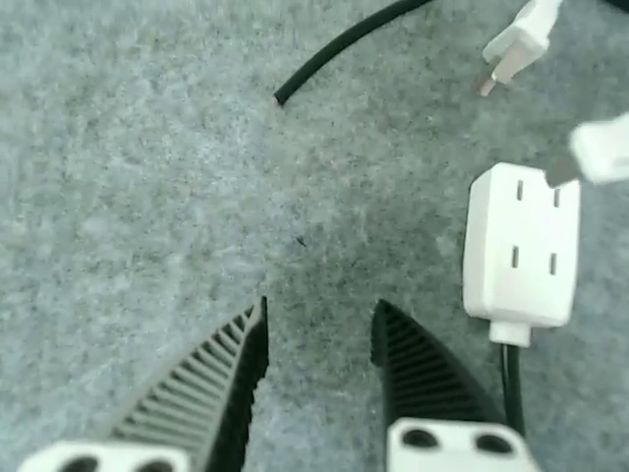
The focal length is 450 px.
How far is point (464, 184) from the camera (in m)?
0.14
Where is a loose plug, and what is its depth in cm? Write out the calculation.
Location: (516, 44)
Edges: (503, 29), (535, 60)
Size in the image = √((535 − 503)² + (60 − 29)²) = 45 px
Physical size ≈ 1.3 cm
Depth = focal length × physical size ÷ size in the image = 450 × 1.3 ÷ 45 = 13.0 cm
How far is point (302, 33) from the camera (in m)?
0.14
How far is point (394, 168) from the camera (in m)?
0.14
